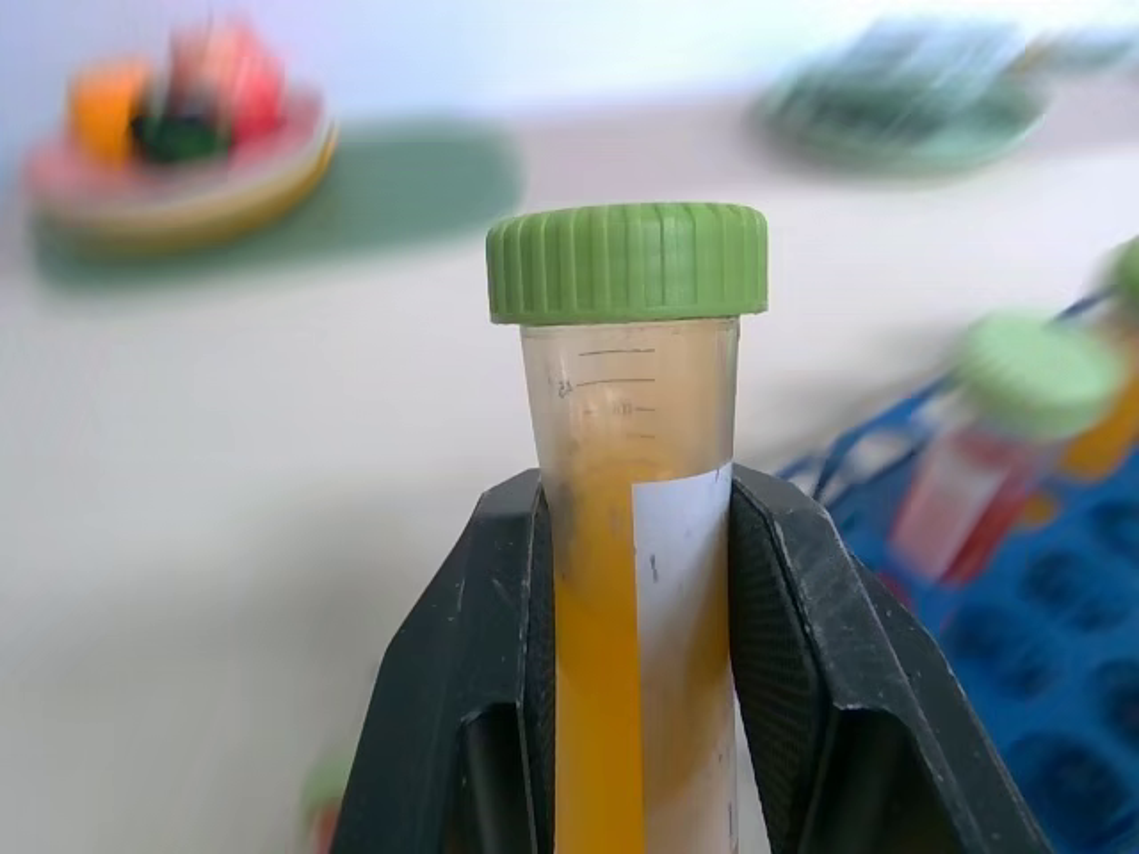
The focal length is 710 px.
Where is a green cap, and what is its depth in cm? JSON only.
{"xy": [611, 262], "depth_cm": 7.3}
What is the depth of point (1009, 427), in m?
0.16
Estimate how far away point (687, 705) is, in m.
0.09
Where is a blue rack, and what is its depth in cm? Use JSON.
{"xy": [1038, 639], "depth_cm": 19.2}
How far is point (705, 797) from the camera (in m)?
0.09
